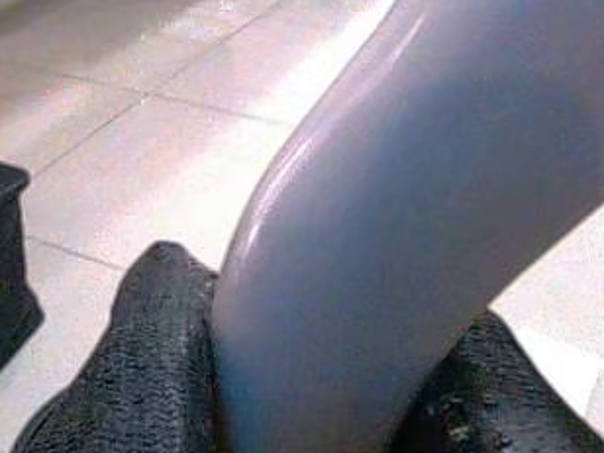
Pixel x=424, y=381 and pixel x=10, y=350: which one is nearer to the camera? pixel x=424, y=381
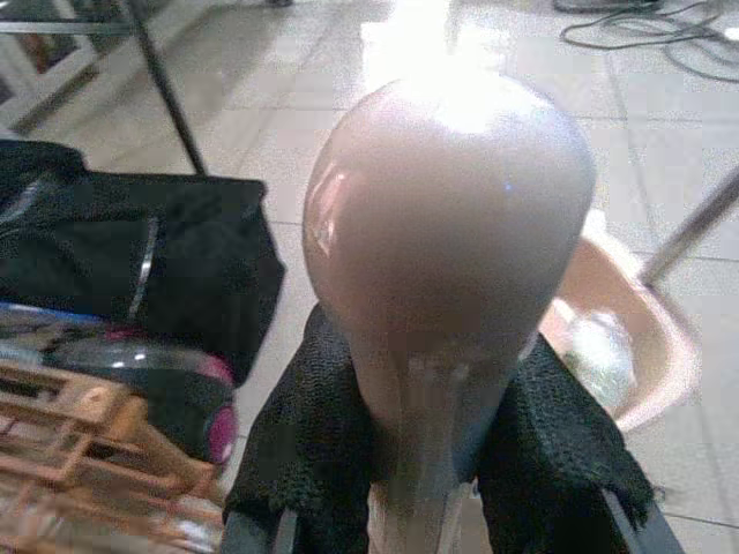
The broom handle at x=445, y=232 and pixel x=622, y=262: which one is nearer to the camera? broom handle at x=445, y=232
